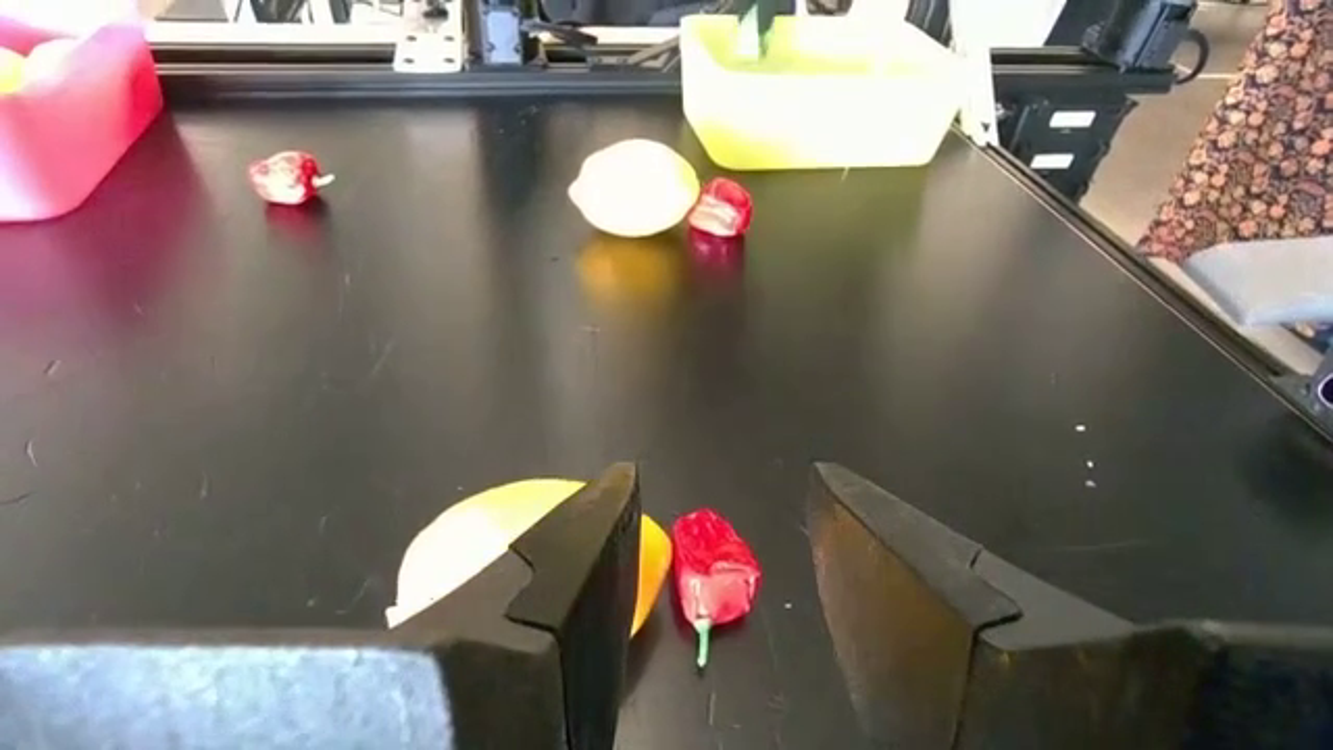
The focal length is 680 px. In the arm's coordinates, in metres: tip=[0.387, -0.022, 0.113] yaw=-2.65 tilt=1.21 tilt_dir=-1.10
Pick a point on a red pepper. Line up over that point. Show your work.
Red pepper: at (711, 571)
Going straight down, the gripper lands: below the picture
Offset right in the picture ≈ 0.007 m
Offset up in the picture ≈ 0.051 m
Picture right, in the arm's axes = (cos(yaw), sin(yaw)) = (cos(-2.65), sin(-2.65)) = (-0.882, -0.472)
Picture up, in the arm's axes = (-sin(yaw), cos(yaw)) = (0.472, -0.882)
Move = offset right * picture right + offset up * picture up = 0.007 * (-0.882, -0.472) + 0.051 * (0.472, -0.882) = (0.018, -0.048) m
Target = tip + move = (0.387, -0.022) + (0.018, -0.048) = (0.405, -0.070) m
Distance to move = sqrt(0.018^2 + (-0.048)^2) = 0.051 m
Lined up before the move (within 0.02 m)? 0.051 >= 0.02, so no
